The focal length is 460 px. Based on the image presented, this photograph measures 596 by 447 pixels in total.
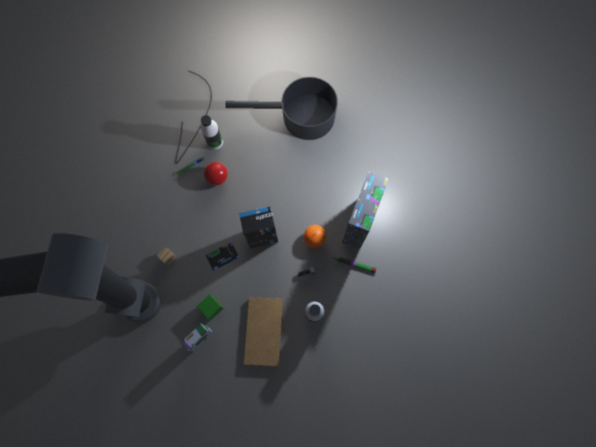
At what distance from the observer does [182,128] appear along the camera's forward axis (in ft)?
4.827

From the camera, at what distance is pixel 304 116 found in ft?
4.843

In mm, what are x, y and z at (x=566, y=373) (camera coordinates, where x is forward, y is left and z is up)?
(1256, -731, -409)

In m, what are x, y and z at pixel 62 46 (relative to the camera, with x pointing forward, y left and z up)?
(1.565, 0.797, 0.602)

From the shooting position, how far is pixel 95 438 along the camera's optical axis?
48.25 inches

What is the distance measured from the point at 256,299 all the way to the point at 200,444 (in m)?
0.404

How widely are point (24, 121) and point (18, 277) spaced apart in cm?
96.4

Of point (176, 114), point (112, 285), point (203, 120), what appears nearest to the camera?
point (112, 285)

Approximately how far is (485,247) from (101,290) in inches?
41.15

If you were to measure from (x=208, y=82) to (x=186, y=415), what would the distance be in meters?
1.020

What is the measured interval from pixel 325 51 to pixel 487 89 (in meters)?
0.545

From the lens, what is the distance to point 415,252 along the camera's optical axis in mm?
1354

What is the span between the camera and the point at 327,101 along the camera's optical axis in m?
1.488

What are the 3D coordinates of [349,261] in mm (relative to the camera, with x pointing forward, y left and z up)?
(1334, -149, -109)

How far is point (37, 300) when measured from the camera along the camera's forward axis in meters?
1.328

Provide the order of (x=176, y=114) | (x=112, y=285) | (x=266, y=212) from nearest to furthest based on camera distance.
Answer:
(x=112, y=285), (x=266, y=212), (x=176, y=114)

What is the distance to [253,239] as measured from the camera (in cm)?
127.6

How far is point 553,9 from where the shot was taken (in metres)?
1.583

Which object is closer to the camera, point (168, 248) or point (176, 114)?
point (168, 248)

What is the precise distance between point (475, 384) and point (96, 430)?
1.026 m

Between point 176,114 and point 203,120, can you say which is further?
point 176,114

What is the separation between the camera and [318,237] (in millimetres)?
1309
